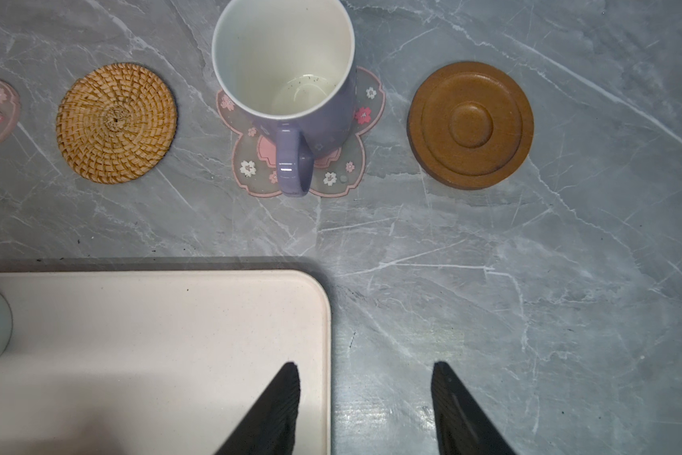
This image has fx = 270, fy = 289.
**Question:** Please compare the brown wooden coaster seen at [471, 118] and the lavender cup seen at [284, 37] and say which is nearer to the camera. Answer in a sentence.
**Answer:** Between the lavender cup seen at [284, 37] and the brown wooden coaster seen at [471, 118], the nearer to the camera turns out to be the lavender cup.

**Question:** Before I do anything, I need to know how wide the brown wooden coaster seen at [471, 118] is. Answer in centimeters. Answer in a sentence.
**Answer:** A gripper closing on the brown wooden coaster seen at [471, 118] needs an opening of about 11.1 cm.

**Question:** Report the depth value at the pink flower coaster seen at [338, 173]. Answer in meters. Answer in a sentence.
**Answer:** The pink flower coaster seen at [338, 173] has a depth from the camera of 0.244 m.

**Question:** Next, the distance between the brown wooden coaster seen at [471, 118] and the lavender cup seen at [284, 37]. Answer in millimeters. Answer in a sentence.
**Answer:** The brown wooden coaster seen at [471, 118] and the lavender cup seen at [284, 37] sit about 168 mm from each other.

